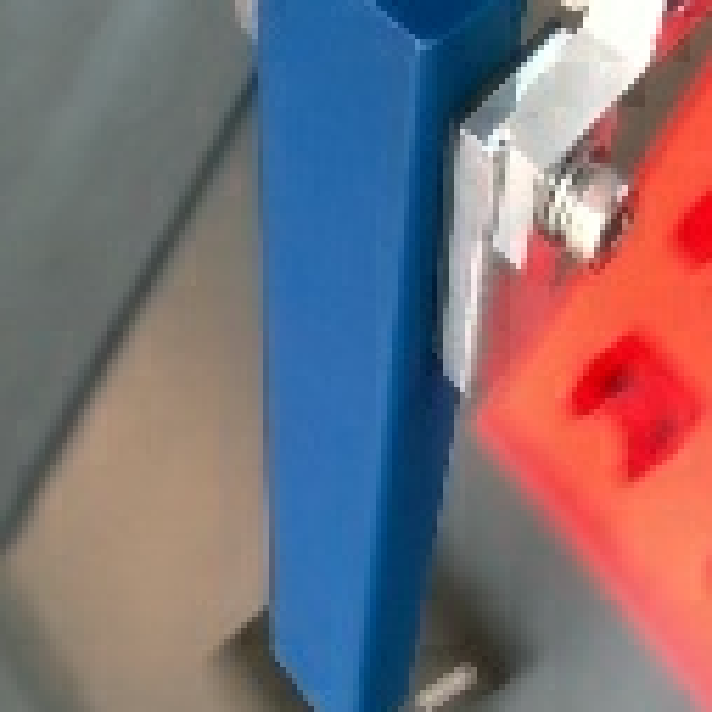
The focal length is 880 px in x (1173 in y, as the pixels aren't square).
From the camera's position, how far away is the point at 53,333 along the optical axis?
1.800 ft

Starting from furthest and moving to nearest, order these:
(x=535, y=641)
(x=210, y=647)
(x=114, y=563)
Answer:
(x=114, y=563)
(x=210, y=647)
(x=535, y=641)

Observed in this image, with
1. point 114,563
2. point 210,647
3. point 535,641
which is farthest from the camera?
point 114,563

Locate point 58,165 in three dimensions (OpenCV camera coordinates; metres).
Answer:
(-0.176, -0.084, 0.523)

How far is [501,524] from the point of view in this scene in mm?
445

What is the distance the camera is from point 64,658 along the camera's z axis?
55.6 centimetres

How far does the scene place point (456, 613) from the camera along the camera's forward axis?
0.45 metres

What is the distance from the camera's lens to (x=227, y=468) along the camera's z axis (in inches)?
20.36

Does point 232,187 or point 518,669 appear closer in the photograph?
point 518,669

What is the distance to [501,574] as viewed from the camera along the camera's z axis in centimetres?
44.2

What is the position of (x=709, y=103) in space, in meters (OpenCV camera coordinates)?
(0.150, -0.080, 0.374)

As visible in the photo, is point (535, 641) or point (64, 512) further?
point (64, 512)

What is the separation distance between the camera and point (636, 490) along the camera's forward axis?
1.216ft

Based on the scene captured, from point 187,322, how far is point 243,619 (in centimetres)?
14.0

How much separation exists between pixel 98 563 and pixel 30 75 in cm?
22.5

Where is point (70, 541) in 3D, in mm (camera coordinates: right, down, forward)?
(-185, 90, 562)

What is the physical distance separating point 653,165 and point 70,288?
0.35 meters

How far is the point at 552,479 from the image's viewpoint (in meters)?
0.39

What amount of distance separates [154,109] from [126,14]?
42 mm

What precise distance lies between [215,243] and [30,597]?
218 mm

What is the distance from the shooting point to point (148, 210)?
538 millimetres

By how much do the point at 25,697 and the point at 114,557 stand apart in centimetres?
9.1
